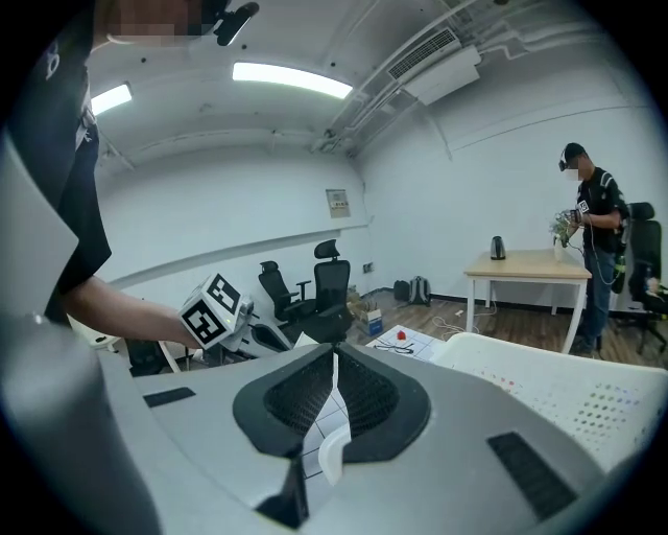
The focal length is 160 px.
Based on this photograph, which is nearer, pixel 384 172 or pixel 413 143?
pixel 413 143

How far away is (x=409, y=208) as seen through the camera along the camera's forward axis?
238.7 cm

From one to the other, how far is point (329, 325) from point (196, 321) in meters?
1.364

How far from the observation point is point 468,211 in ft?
5.428

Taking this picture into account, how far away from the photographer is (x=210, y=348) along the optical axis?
0.173 meters

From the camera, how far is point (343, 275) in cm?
148.9

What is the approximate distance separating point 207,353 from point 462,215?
2582 mm

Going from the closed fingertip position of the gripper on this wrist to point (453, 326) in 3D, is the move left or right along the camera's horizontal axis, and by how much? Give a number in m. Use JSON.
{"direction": "right", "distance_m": 1.402}

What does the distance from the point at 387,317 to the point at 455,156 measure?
2.469 meters

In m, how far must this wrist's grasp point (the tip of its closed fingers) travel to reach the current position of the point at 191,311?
0.181

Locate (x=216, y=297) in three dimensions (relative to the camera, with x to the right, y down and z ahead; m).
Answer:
(-0.156, 0.040, 0.176)

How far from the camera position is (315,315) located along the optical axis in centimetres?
171.7

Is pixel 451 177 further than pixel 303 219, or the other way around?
pixel 303 219

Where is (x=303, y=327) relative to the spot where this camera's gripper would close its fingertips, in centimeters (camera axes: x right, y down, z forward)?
(-31.4, 55.3, 138.6)

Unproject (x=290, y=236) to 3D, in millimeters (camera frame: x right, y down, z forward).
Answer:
(-737, -492, 2515)

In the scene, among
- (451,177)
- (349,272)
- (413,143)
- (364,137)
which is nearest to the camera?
(349,272)

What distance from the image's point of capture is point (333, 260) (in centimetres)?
162.9

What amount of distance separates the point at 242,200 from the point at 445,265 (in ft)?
10.492

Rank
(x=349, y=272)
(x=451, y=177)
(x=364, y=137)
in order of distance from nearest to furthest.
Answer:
(x=349, y=272) < (x=451, y=177) < (x=364, y=137)

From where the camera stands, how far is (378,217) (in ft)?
9.798

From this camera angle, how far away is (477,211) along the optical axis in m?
1.551

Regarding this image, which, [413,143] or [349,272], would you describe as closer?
[349,272]

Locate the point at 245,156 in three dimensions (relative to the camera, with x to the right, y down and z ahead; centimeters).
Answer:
(-143.5, -176.7, 202.2)

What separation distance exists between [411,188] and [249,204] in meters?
2.540

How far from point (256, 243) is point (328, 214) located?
133.2 cm

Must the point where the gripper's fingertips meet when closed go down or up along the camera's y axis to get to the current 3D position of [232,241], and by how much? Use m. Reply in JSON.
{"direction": "up", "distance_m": 0.407}

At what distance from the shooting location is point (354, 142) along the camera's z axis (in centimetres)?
261.5
